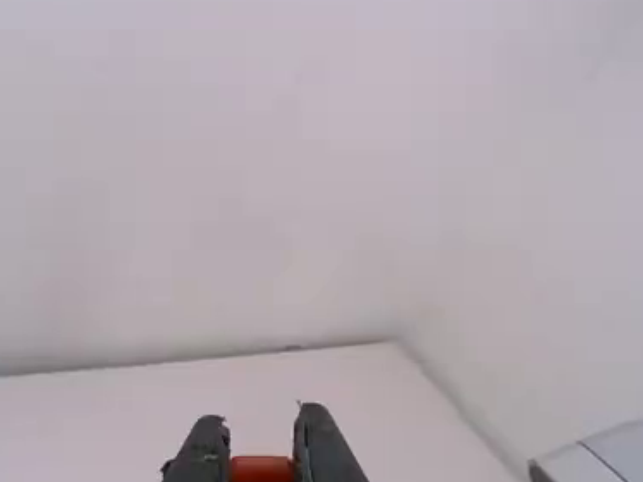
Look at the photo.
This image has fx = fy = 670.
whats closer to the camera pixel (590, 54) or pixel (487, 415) pixel (590, 54)
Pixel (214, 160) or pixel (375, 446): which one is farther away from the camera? pixel (375, 446)
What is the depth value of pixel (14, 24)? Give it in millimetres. 389 millimetres
